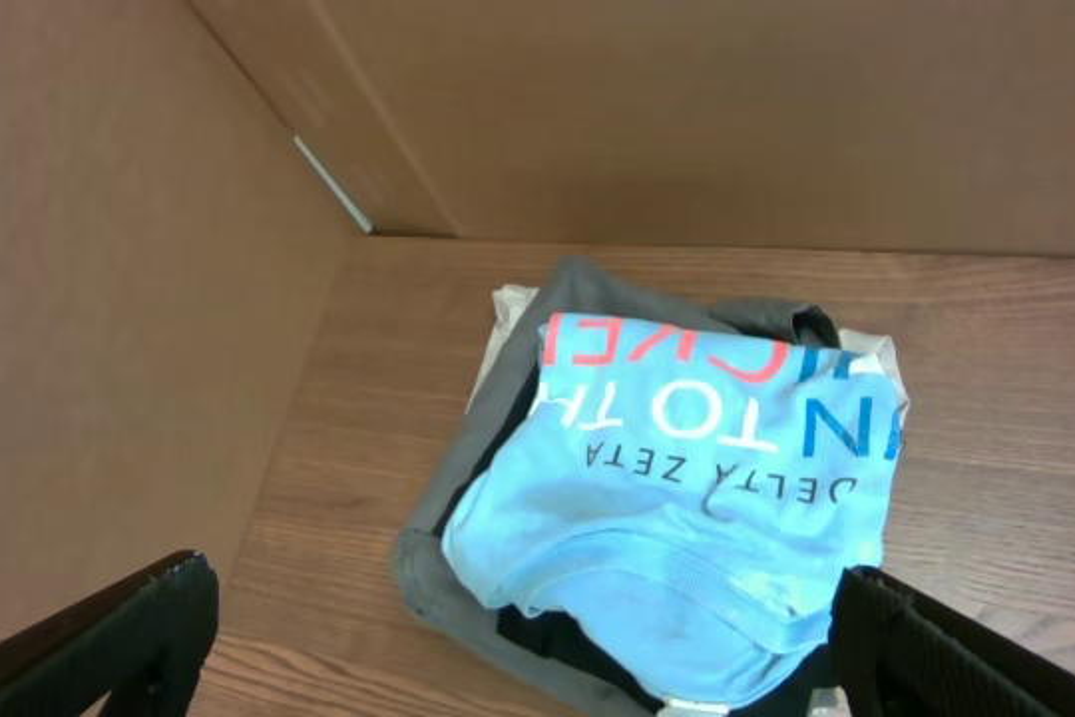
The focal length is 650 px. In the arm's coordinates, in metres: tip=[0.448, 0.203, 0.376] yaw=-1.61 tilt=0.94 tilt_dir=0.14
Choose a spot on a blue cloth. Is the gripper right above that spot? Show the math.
Blue cloth: pixel (669, 514)
Spot straight below the gripper: (643, 654)
Offset right in the picture ≈ 0.017 m
Offset up in the picture ≈ 0.066 m
Picture right, in the arm's axes = (cos(yaw), sin(yaw)) = (cos(-1.61), sin(-1.61)) = (-0.039, -0.999)
Picture up, in the arm's axes = (-sin(yaw), cos(yaw)) = (0.999, -0.039)
Move = offset right × picture right + offset up × picture up = 0.017 × (-0.039, -0.999) + 0.066 × (0.999, -0.039) = (0.065, -0.020) m
Target = tip + move = (0.448, 0.203) + (0.065, -0.020) = (0.513, 0.183) m
Distance to move = √(0.065² + (-0.020)²) = 0.068 m
Lined up (within 0.02 m)? 0.068 ≥ 0.02, so no
